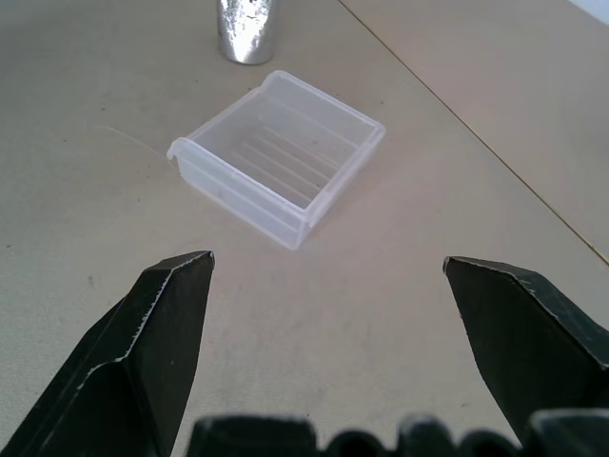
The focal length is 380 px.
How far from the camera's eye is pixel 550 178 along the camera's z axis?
0.33 meters

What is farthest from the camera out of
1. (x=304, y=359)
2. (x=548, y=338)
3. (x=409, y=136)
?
(x=409, y=136)

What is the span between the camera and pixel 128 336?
0.201 feet

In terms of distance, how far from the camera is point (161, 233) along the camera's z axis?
229 millimetres

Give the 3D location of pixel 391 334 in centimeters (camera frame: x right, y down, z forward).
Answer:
(5.3, 6.2, 21.9)

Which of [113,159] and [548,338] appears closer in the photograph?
[548,338]

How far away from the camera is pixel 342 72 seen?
14.35 inches

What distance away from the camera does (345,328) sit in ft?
0.71

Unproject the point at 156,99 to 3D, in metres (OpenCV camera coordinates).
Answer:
(-0.113, -0.101, 0.294)

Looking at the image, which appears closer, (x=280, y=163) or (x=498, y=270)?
(x=498, y=270)

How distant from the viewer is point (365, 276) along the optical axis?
23.9cm

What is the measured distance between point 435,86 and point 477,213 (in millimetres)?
162

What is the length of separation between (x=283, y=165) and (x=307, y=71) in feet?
0.41

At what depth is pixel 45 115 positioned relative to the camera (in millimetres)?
262

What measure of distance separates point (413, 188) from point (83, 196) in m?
0.23

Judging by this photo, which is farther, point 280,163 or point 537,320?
point 280,163

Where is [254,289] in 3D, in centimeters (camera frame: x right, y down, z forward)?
(-2.6, 3.6, 22.0)

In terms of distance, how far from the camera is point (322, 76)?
0.35 metres

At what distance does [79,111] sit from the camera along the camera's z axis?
271 millimetres

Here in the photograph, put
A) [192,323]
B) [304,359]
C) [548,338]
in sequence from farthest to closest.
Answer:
[304,359] > [192,323] > [548,338]

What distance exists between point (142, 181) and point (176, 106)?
0.08m

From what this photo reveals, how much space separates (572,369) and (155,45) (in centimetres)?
37.2

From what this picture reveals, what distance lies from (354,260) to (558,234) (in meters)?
0.17
